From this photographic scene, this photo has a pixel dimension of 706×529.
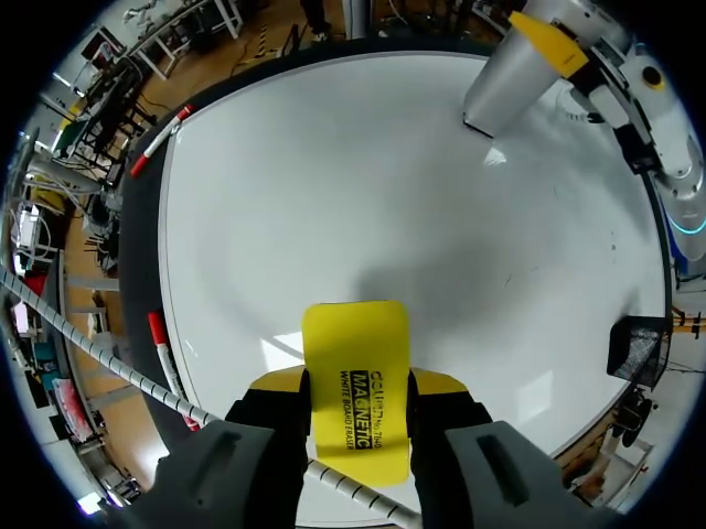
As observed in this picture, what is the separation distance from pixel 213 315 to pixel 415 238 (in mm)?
194

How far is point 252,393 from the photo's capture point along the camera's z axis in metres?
0.071

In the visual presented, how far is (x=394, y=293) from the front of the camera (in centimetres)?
17.9

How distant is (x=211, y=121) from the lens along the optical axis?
211mm

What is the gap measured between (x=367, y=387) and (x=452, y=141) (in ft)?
0.723

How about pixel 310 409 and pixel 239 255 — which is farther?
pixel 239 255

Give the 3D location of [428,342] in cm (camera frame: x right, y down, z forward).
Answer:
(5.5, 5.8, 17.4)

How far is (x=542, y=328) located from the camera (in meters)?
0.168

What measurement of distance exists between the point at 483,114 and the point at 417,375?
23.4 cm

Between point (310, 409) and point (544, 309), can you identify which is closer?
point (310, 409)

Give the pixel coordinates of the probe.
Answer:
[506,81]

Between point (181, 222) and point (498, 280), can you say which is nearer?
point (498, 280)

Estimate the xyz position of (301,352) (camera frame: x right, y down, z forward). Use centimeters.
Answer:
(-4.7, 6.7, 17.8)

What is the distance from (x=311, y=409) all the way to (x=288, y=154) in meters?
0.208

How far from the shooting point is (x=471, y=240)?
0.590 feet

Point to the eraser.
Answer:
(355, 365)

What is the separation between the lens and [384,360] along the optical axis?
9.9cm

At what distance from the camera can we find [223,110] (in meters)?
0.211

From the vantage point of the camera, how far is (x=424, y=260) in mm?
180
